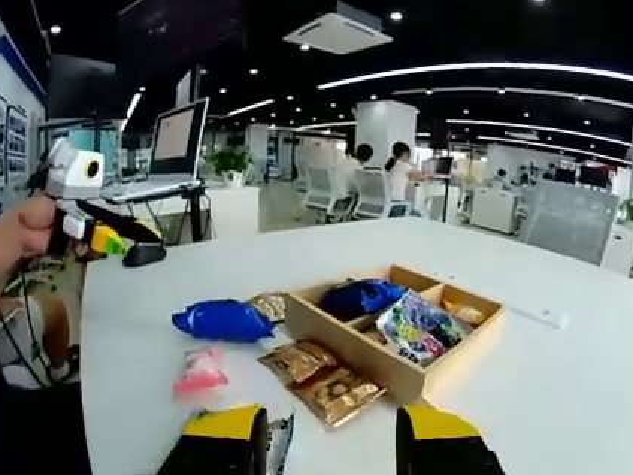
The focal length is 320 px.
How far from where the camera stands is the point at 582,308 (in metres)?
0.42

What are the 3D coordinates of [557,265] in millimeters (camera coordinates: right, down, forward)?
(663, 61, 679)

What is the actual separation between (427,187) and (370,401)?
3.68 meters

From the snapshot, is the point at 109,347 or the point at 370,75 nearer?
the point at 109,347

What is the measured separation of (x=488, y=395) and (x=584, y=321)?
306 mm

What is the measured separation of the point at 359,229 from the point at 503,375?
0.72m

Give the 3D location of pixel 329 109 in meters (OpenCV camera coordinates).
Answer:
(0.207, -2.310, 5.345)

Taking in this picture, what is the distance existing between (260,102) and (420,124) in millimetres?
2992

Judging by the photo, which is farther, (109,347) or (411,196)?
(411,196)

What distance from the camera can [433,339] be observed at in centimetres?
28.1

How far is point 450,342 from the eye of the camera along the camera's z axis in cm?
27.8

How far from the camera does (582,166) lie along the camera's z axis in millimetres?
4025

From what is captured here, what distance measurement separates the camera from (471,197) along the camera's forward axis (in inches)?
193.79

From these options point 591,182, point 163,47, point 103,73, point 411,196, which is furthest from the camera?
point 591,182

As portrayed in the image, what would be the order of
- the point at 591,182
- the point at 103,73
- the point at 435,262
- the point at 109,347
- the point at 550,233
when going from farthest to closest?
the point at 591,182, the point at 103,73, the point at 550,233, the point at 435,262, the point at 109,347

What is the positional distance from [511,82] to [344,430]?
210.00 inches

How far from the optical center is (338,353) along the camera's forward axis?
30.2cm

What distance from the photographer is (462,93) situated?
4.72 m

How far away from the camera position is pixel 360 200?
3.39 m

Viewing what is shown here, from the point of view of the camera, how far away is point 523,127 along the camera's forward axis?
4.71 m

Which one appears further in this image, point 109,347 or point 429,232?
point 429,232

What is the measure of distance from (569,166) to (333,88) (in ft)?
14.90

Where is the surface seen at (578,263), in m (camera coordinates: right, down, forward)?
(0.796, 0.059, 0.711)
